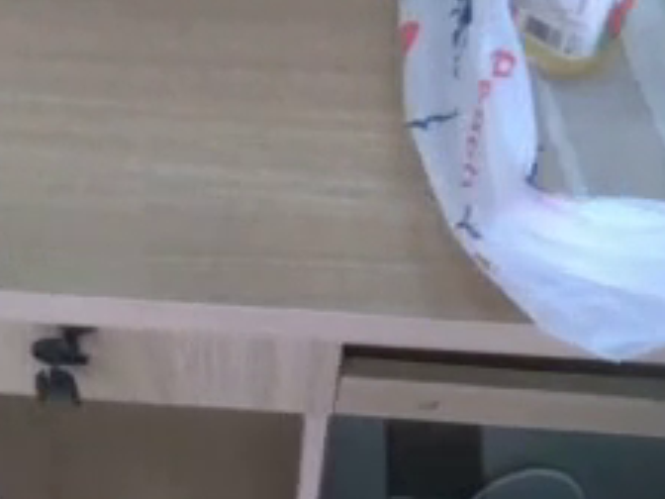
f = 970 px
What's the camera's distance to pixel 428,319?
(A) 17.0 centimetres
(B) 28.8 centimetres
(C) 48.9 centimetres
(C)
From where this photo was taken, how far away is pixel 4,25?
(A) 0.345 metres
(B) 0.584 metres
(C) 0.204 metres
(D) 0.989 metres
(B)
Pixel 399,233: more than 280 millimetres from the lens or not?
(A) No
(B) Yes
(B)
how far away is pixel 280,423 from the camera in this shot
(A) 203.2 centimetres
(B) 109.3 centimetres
(B)
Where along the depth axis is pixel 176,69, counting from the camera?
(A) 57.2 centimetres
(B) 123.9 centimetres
(A)
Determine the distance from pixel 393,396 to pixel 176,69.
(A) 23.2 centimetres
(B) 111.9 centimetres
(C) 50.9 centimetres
(A)
